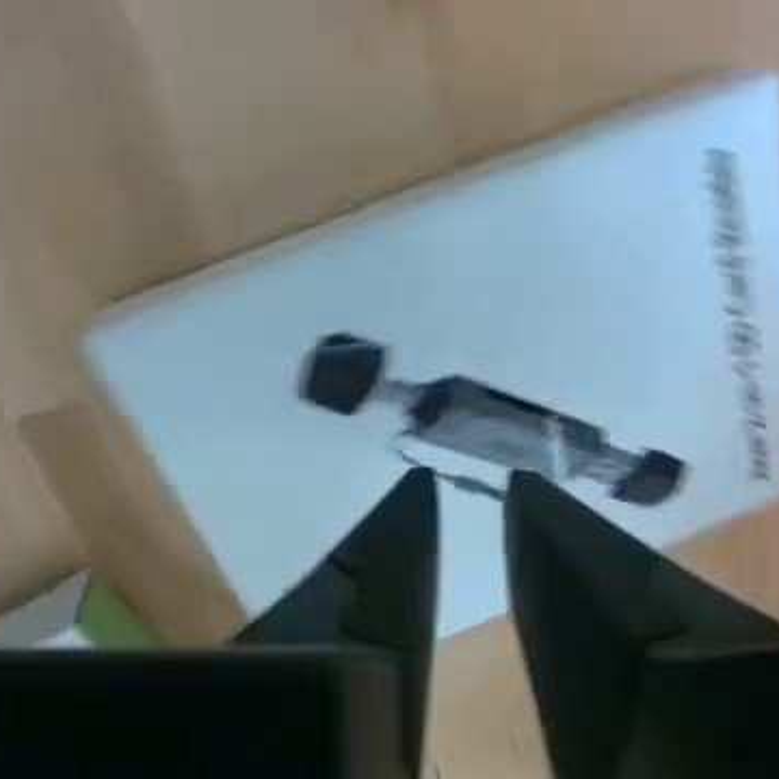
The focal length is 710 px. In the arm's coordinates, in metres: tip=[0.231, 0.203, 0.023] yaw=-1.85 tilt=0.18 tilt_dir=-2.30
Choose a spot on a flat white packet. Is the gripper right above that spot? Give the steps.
Flat white packet: at (529, 325)
Spot straight below the gripper: (450, 430)
Offset right in the image ~ 0.014 m
Offset up in the image ~ 0.020 m
Image right, in the arm's axes = (cos(yaw), sin(yaw)) = (cos(-1.85), sin(-1.85)) = (-0.276, -0.961)
Image up, in the arm's axes = (-sin(yaw), cos(yaw)) = (0.961, -0.276)
Move = offset right * image right + offset up * image up = 0.014 * (-0.276, -0.961) + 0.020 * (0.961, -0.276) = (0.015, -0.019) m
New position = tip + move = (0.231, 0.203) + (0.015, -0.019) = (0.246, 0.184) m
Distance to move = sqrt(0.015**2 + (-0.019)**2) = 0.024 m
Lined up (within 0.02 m)? 0.024 >= 0.02, so no
